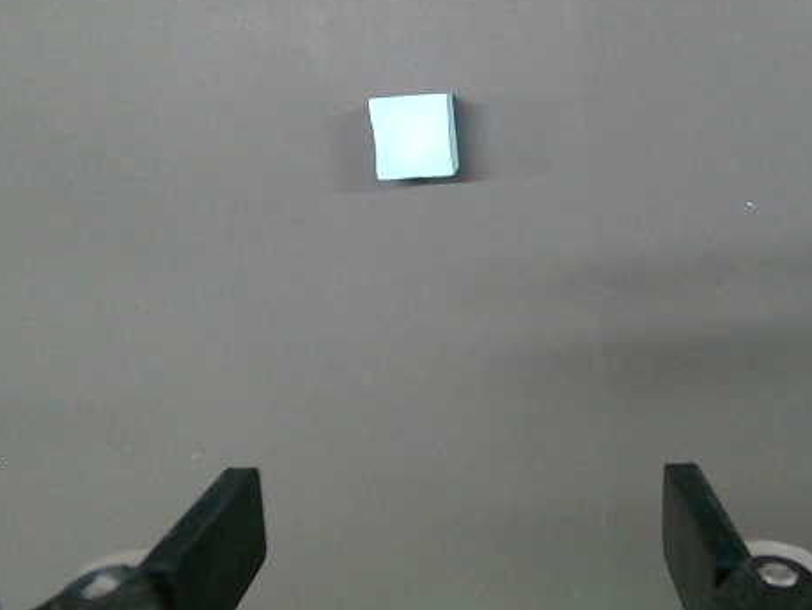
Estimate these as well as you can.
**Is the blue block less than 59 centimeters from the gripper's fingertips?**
Yes.

